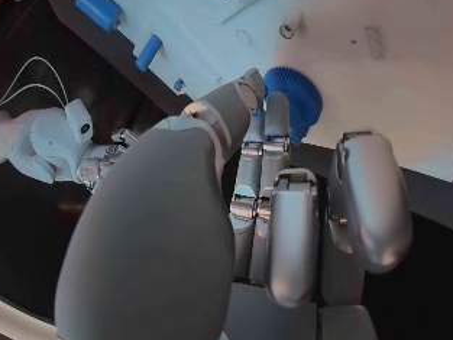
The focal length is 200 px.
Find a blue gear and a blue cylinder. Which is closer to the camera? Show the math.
Blue gear: pixel (306, 102), depth ≈ 14.6 cm
Blue cylinder: pixel (103, 10), depth ≈ 20.4 cm
Comparison: 14.6 < 20.4
Closer to the camera: blue gear
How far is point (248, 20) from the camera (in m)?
0.133
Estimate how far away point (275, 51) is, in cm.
14.3
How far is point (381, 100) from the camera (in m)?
0.107
